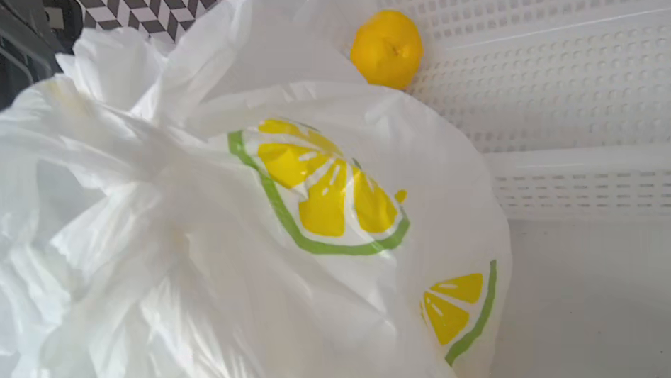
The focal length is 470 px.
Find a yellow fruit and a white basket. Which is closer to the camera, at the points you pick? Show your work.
Yellow fruit: at (387, 45), depth ≈ 46.3 cm
White basket: at (623, 7), depth ≈ 39.2 cm
Depths: 39.2 < 46.3
Closer to the camera: white basket
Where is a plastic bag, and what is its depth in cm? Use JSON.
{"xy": [161, 300], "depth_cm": 10.0}
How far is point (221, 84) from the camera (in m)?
0.146
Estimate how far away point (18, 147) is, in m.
0.115
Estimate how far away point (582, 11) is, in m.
0.411
